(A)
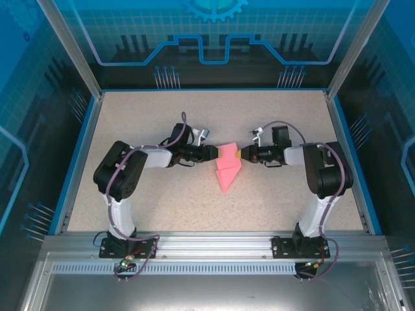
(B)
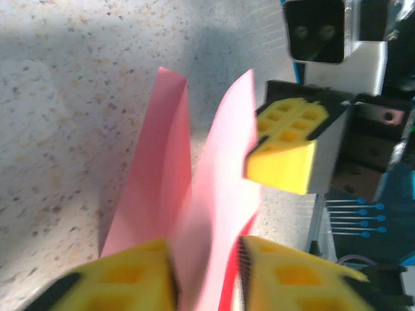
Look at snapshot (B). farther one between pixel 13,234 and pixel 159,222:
Pixel 159,222.
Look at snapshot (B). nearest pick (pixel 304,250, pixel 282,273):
Pixel 282,273.
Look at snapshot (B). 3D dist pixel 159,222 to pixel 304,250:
389 mm.
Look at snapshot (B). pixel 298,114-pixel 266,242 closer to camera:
Pixel 266,242.
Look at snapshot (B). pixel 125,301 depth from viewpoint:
56 mm.
